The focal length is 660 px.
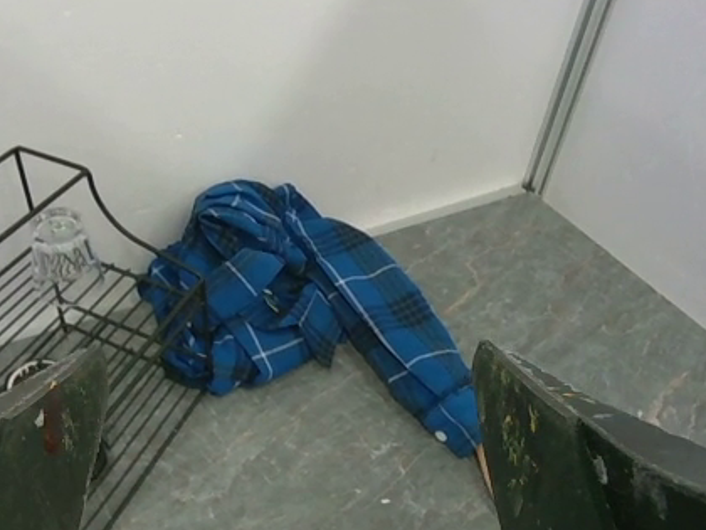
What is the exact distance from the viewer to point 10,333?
0.721 metres

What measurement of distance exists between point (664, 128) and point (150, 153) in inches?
26.07

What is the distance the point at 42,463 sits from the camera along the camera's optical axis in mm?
106

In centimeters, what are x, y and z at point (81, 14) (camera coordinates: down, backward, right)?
(-22.9, -58.4, -24.8)

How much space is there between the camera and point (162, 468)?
2.042 feet

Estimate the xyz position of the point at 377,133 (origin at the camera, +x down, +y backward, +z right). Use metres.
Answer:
(-0.170, -0.868, 0.030)

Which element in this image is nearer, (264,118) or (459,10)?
(264,118)

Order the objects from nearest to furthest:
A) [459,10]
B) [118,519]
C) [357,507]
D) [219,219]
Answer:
[118,519], [357,507], [219,219], [459,10]

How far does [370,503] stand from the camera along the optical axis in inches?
24.55

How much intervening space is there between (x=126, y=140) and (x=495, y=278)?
0.500 meters

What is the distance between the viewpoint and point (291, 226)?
796 mm

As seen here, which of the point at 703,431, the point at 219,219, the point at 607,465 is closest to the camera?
the point at 607,465

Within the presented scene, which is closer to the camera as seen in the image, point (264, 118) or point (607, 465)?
point (607, 465)

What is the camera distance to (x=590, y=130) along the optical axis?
0.999 meters

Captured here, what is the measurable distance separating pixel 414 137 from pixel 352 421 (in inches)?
16.15

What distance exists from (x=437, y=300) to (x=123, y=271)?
38.9 cm

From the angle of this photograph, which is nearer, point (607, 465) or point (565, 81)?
point (607, 465)

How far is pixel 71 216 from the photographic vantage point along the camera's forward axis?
22.44 inches

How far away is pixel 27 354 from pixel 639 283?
785 mm

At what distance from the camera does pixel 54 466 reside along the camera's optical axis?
111mm

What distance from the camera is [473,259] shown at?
0.921m

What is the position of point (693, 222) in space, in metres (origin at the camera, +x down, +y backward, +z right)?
(-0.055, -0.901, 0.445)

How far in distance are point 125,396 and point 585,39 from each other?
0.769 metres
